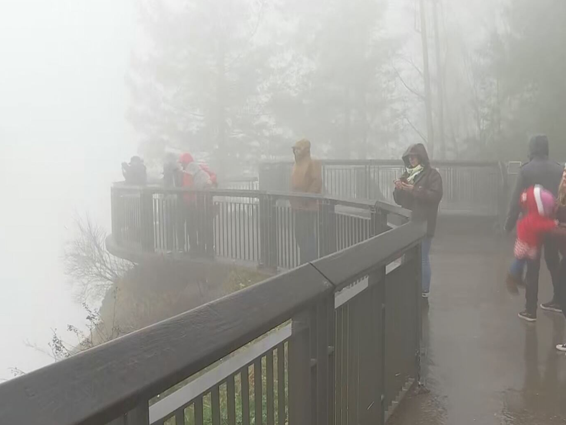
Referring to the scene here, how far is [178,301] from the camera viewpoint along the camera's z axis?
1331cm

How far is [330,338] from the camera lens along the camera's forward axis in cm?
237

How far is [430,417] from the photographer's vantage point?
11.3 ft

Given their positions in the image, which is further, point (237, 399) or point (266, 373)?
point (237, 399)

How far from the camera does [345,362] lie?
8.58 ft

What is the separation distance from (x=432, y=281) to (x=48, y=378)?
688 cm

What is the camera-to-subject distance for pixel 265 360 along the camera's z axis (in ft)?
6.78

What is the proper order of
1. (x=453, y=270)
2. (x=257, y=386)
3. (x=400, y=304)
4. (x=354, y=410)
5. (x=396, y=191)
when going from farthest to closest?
(x=453, y=270) > (x=396, y=191) > (x=400, y=304) > (x=354, y=410) > (x=257, y=386)

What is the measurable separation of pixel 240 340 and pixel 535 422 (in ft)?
7.46

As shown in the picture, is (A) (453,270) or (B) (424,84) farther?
(B) (424,84)

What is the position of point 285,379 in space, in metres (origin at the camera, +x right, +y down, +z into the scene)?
(0.01, 0.54, 2.23)

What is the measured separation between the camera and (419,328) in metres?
4.15

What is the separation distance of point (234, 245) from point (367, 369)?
275 inches

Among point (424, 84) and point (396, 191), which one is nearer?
point (396, 191)

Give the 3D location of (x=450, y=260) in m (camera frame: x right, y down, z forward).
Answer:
(2.29, 0.65, 9.37)

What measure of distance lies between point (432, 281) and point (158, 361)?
21.7ft

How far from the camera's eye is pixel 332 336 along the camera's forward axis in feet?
7.85

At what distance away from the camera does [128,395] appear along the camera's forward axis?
133 centimetres

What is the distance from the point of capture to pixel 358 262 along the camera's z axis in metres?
2.69

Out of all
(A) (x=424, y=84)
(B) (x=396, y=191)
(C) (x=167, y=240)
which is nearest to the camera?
(B) (x=396, y=191)

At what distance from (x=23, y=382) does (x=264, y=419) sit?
47.5 inches

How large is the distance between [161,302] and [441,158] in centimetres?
1807

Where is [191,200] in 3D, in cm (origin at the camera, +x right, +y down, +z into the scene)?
(-141, -18, 1050)
